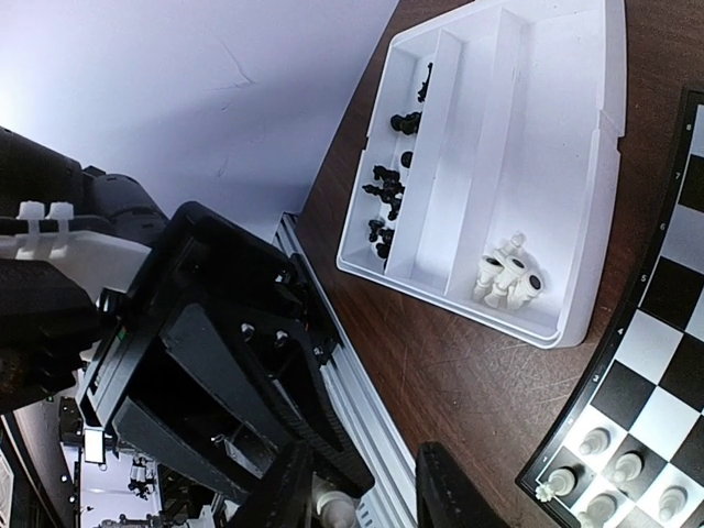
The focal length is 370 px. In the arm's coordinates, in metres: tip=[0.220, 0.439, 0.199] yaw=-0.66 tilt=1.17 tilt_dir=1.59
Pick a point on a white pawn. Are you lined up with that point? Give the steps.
White pawn: pixel (629, 464)
Where the gripper would land if lowered straight down: (597, 408)
Error right in the picture ≈ 0.021 m
Error up in the picture ≈ -0.035 m
Picture right, in the arm's axes = (cos(yaw), sin(yaw)) = (cos(-0.66), sin(-0.66)) = (0.790, -0.613)
Picture up, in the arm's axes = (-sin(yaw), cos(yaw)) = (0.613, 0.790)
Move = error right × picture right + error up × picture up = 0.021 × (0.790, -0.613) + (-0.035) × (0.613, 0.790) = (-0.005, -0.041) m
Target = tip + move = (0.220, 0.439) + (-0.005, -0.041) = (0.215, 0.398) m
Distance to move = √((-0.005)² + (-0.041)²) = 0.041 m
Lined up (within 0.02 m)? 0.041 ≥ 0.02, so no
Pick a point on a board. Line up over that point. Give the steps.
Board: pixel (639, 391)
Where the gripper would land if lowered straight down: (597, 408)
Error right in the picture ≈ 0.028 m
Error up in the picture ≈ 0.006 m
Picture right, in the arm's axes = (cos(yaw), sin(yaw)) = (cos(-0.66), sin(-0.66)) = (0.790, -0.613)
Picture up, in the arm's axes = (-sin(yaw), cos(yaw)) = (0.613, 0.790)
Move = error right × picture right + error up × picture up = 0.028 × (0.790, -0.613) + 0.006 × (0.613, 0.790) = (0.026, -0.012) m
Target = tip + move = (0.220, 0.439) + (0.026, -0.012) = (0.246, 0.427) m
Distance to move = √(0.026² + (-0.012)²) = 0.029 m
Lined up before moving (within 0.02 m)? 0.029 ≥ 0.02, so no
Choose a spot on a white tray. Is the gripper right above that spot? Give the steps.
White tray: pixel (524, 107)
Where the gripper would land if lowered straight down: (597, 408)
Error right in the picture ≈ -0.006 m
Error up in the picture ≈ 0.235 m
Picture right, in the arm's axes = (cos(yaw), sin(yaw)) = (cos(-0.66), sin(-0.66)) = (0.790, -0.613)
Picture up, in the arm's axes = (-sin(yaw), cos(yaw)) = (0.613, 0.790)
Move = error right × picture right + error up × picture up = -0.006 × (0.790, -0.613) + 0.235 × (0.613, 0.790) = (0.139, 0.189) m
Target = tip + move = (0.220, 0.439) + (0.139, 0.189) = (0.359, 0.628) m
Distance to move = √(0.139² + 0.189²) = 0.235 m
Lined up (within 0.02 m)? 0.235 ≥ 0.02, so no
